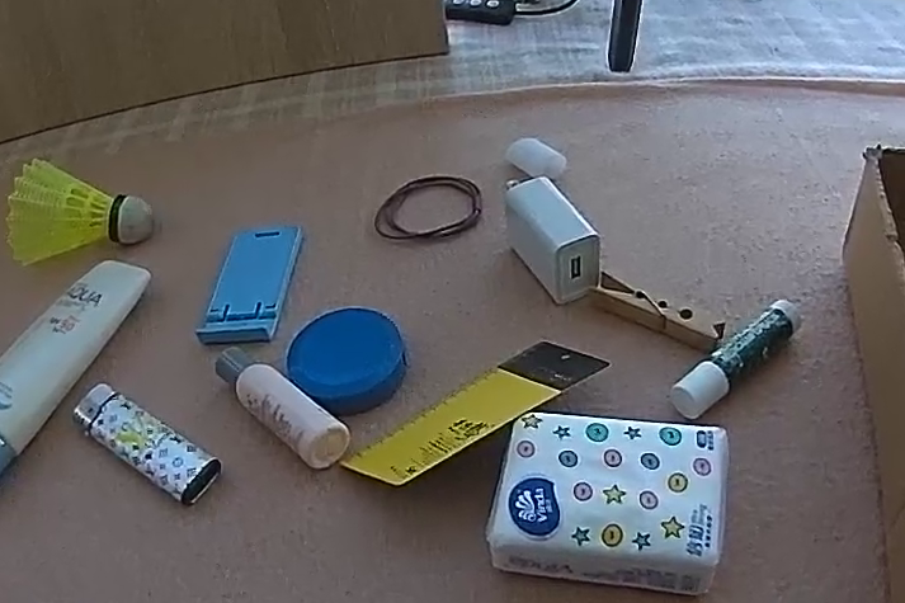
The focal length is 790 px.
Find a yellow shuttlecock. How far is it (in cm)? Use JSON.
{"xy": [74, 211], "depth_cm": 39.5}
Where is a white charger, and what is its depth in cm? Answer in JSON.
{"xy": [552, 255], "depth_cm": 32.0}
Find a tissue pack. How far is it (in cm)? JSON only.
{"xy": [609, 503], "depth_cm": 24.5}
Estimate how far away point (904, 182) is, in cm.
29.1
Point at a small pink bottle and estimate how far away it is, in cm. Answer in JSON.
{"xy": [290, 414], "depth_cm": 29.9}
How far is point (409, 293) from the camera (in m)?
0.36
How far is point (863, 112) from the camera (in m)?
0.41
